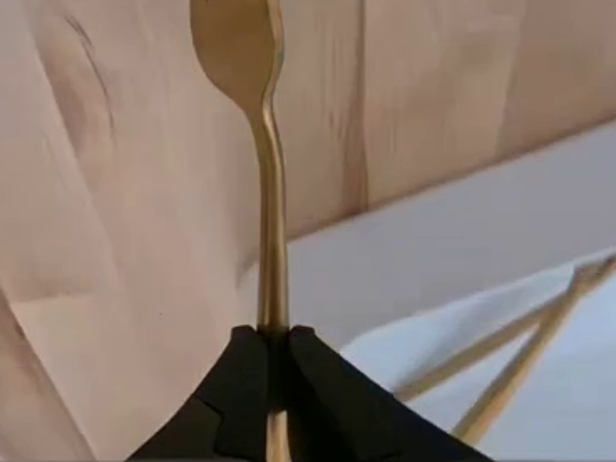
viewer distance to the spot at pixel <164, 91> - 0.160 metres
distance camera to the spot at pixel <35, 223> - 0.178 metres
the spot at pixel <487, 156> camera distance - 0.197 metres
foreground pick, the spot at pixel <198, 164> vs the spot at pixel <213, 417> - the spot at pixel <213, 417>
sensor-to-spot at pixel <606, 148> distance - 0.189 metres
